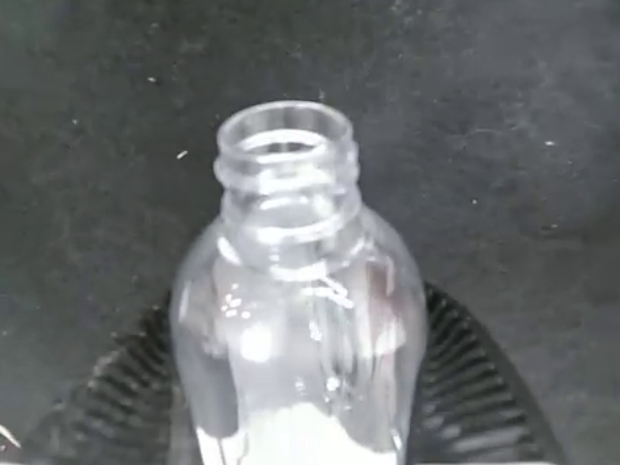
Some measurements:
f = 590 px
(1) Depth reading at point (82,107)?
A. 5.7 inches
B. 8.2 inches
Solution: A
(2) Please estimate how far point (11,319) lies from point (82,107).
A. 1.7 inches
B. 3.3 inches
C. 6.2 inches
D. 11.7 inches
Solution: B
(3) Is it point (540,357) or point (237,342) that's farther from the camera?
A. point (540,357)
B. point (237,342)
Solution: A
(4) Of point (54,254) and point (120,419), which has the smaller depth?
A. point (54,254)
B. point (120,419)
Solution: B
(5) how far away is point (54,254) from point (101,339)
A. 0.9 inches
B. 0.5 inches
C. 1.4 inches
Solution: C
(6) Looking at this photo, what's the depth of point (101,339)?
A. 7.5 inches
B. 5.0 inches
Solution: A
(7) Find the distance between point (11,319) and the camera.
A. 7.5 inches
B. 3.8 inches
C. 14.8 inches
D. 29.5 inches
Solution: A
